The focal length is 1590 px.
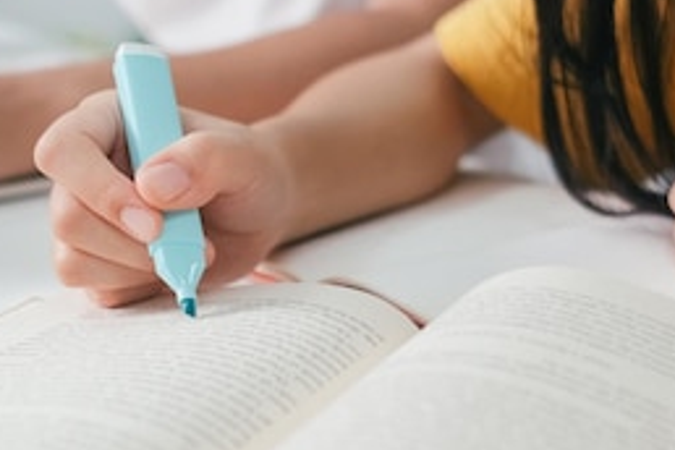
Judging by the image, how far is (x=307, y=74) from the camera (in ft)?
3.50

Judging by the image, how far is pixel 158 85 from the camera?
688 mm

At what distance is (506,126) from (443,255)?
0.24 m

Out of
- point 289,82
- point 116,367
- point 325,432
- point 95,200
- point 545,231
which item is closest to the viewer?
point 325,432

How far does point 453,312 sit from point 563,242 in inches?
11.5

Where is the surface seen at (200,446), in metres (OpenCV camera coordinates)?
(-0.04, 0.06, 0.46)

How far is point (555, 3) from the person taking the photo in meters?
0.88

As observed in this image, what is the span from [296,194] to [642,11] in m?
0.23

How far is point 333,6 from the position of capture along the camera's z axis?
1.42 metres

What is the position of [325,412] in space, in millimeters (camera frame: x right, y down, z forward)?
(-3, 55, 461)

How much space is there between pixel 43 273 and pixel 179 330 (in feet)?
0.73

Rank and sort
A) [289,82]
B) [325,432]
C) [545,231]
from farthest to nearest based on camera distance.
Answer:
[289,82] > [545,231] > [325,432]

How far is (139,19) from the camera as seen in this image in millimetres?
1612

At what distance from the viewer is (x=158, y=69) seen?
0.70 meters

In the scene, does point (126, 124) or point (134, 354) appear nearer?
point (134, 354)

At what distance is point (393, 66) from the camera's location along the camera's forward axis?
96cm

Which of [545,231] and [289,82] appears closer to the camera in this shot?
[545,231]

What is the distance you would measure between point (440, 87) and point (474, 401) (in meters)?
0.53

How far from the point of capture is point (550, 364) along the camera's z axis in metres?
0.48

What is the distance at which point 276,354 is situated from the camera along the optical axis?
0.54 m

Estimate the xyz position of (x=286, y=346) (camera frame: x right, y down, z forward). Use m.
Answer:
(-0.02, 0.04, 0.55)

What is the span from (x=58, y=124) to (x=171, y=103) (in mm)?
56

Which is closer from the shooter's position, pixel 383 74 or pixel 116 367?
pixel 116 367
